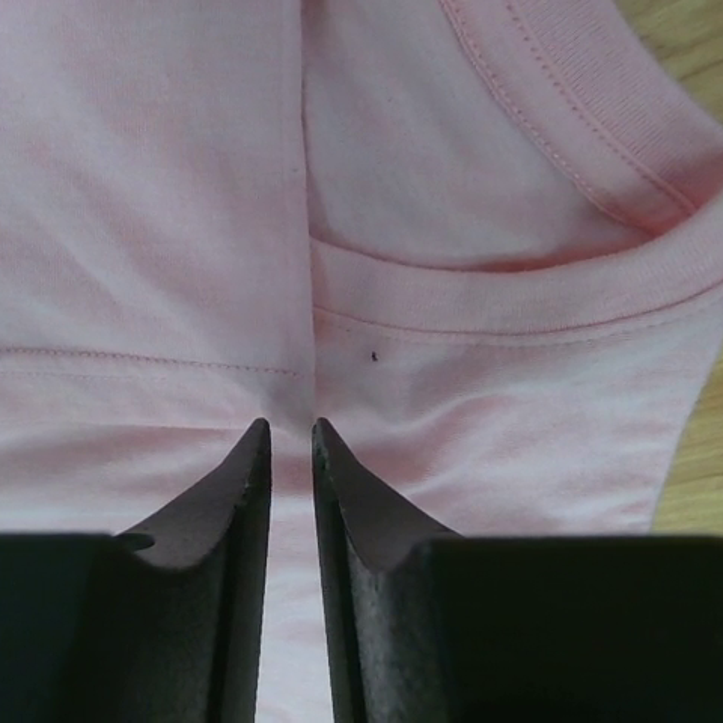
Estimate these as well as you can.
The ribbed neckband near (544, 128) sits 0.089 meters from the gripper's fingertips.
